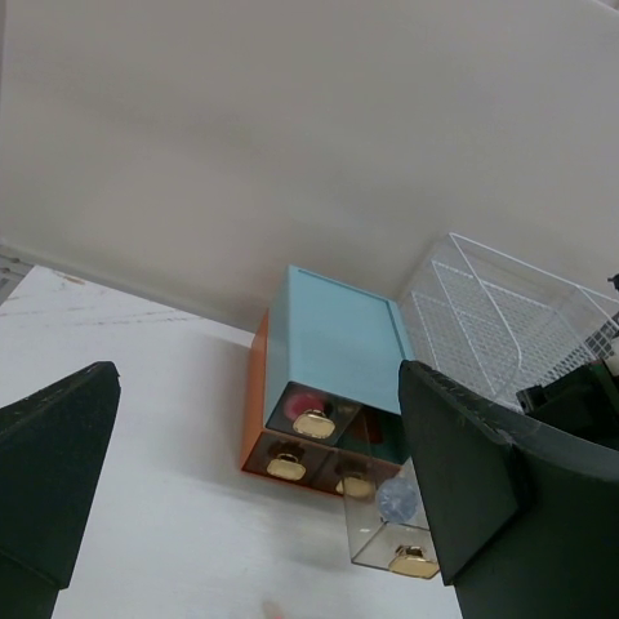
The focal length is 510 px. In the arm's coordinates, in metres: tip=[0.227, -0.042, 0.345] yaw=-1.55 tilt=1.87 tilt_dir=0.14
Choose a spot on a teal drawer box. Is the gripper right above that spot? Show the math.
Teal drawer box: at (338, 341)
Where the gripper would land: below the picture
Offset right in the picture ≈ 0.155 m
Offset up in the picture ≈ 0.342 m
Picture right, in the arm's axes = (cos(yaw), sin(yaw)) = (cos(-1.55), sin(-1.55)) = (0.021, -1.000)
Picture up, in the arm's axes = (-sin(yaw), cos(yaw)) = (1.000, 0.021)
Move = offset right × picture right + offset up × picture up = 0.155 × (0.021, -1.000) + 0.342 × (1.000, 0.021) = (0.345, -0.148) m
New position = tip + move = (0.227, -0.042) + (0.345, -0.148) = (0.572, -0.190) m
Distance to move = √(0.345² + (-0.148)²) = 0.375 m
Lined up (within 0.02 m)? 0.375 ≥ 0.02, so no
